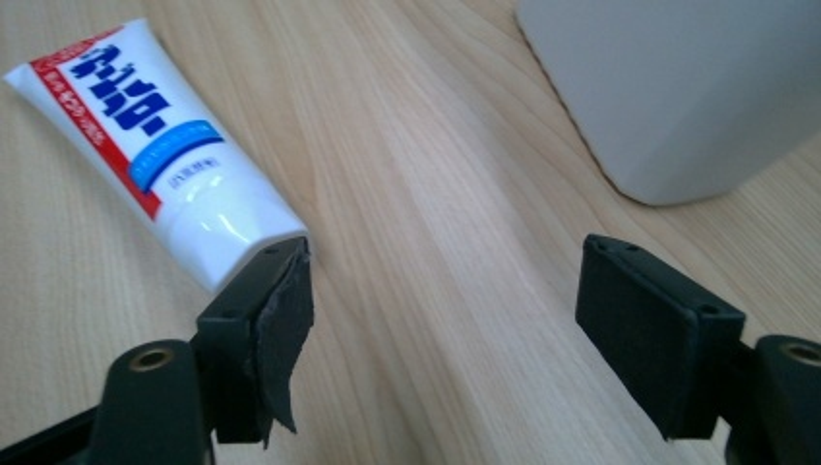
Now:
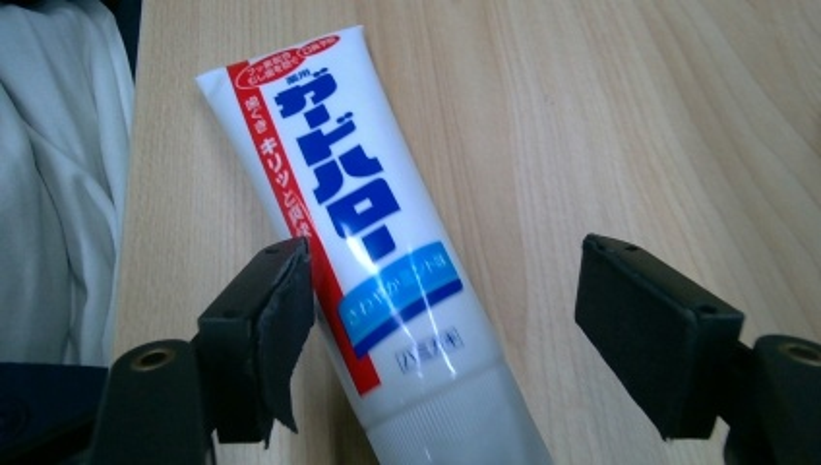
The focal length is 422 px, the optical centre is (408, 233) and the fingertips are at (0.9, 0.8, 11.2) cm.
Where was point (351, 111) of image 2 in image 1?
[131, 62]
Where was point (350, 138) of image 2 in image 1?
[131, 77]
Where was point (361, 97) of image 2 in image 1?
[141, 54]
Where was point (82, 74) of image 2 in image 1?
out of view
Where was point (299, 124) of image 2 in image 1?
[91, 80]
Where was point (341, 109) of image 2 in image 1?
[124, 63]
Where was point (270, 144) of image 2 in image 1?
[67, 95]
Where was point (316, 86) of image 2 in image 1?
[105, 56]
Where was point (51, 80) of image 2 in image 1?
out of view
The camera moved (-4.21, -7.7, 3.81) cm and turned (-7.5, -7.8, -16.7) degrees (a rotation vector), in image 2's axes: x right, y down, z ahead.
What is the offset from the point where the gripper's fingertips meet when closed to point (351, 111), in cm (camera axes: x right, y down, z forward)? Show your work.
Same point in image 1: (131, 62)
Lens distortion: small
Without the rotation = (131, 62) rotated by (7.5, 7.8, 16.7) degrees = (256, -57)
Parallax in y = -57 - 111 = -168 px
Pixels from centre = -57 - 233 = -290 px
Depth = (focal length * move down - pixels from centre * move ahead) / parallax = (422 * (-7.7) - (-290) * 3.81) / (-168) = (-3249.4 - (-1104.9)) / (-168) = -2144.5 / (-168) = 12.8 cm
Right of the camera = (x - centre x) * depth / focal length = (351 - 408) * 12.8 / 422 = -1.7 cm
Down from the camera = (y - centre y) * depth / focal length = (111 - 233) * 12.8 / 422 = -3.7 cm
Offset = (right, down, depth) - fingertips = (-1.7, -3.7, 12.8) - (0.9, 0.8, 11.2) = (-2.6, -4.5, 1.6) cm
Between the fingers? no
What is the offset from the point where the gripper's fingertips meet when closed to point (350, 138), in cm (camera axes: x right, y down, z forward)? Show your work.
Same point in image 1: (131, 77)
Lens distortion: small
Without the rotation = (131, 77) rotated by (7.5, 7.8, 16.7) degrees = (253, -42)
Parallax in y = -42 - 138 = -180 px
Pixels from centre = -42 - 233 = -275 px
Depth = (focal length * move down - pixels from centre * move ahead) / parallax = (422 * (-7.7) - (-275) * 3.81) / (-180) = (-3249.4 - (-1047.75)) / (-180) = -2201.65 / (-180) = 12.2 cm
Right of the camera = (x - centre x) * depth / focal length = (350 - 408) * 12.2 / 422 = -1.7 cm
Down from the camera = (y - centre y) * depth / focal length = (138 - 233) * 12.2 / 422 = -2.7 cm
Offset = (right, down, depth) - fingertips = (-1.7, -2.7, 12.2) - (0.9, 0.8, 11.2) = (-2.6, -3.5, 1.0) cm
Between the fingers? no
